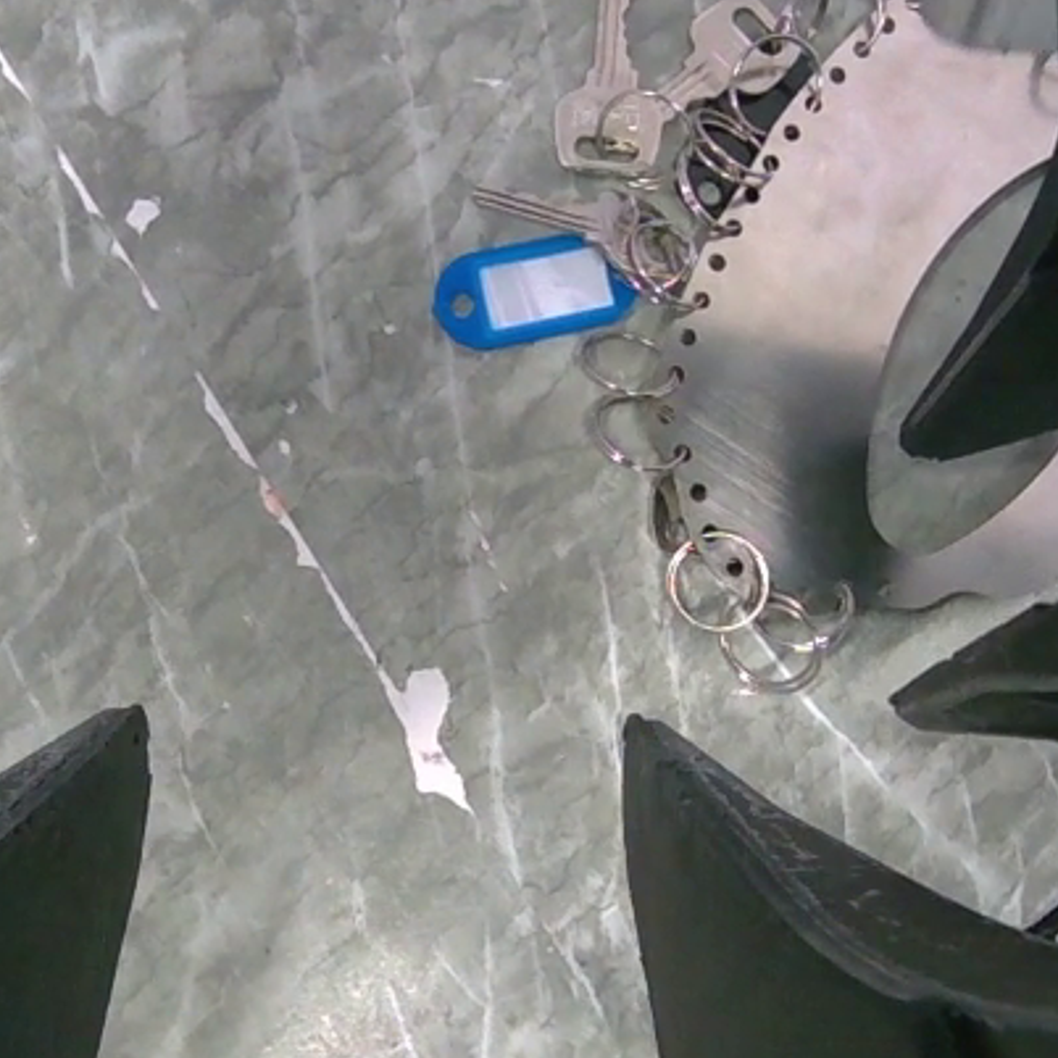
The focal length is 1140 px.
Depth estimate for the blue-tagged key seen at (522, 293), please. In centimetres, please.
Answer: Estimated at 26.3 cm.
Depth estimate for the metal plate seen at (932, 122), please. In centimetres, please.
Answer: Estimated at 28.2 cm.
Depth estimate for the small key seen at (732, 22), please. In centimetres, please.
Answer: Estimated at 27.5 cm.
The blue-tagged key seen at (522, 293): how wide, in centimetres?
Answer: I'd put it at 2.3 cm.
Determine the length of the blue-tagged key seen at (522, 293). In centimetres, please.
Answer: I make the blue-tagged key seen at (522, 293) about 4.5 cm.
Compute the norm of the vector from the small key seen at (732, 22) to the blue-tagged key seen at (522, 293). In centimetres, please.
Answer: About 8.8 cm apart.
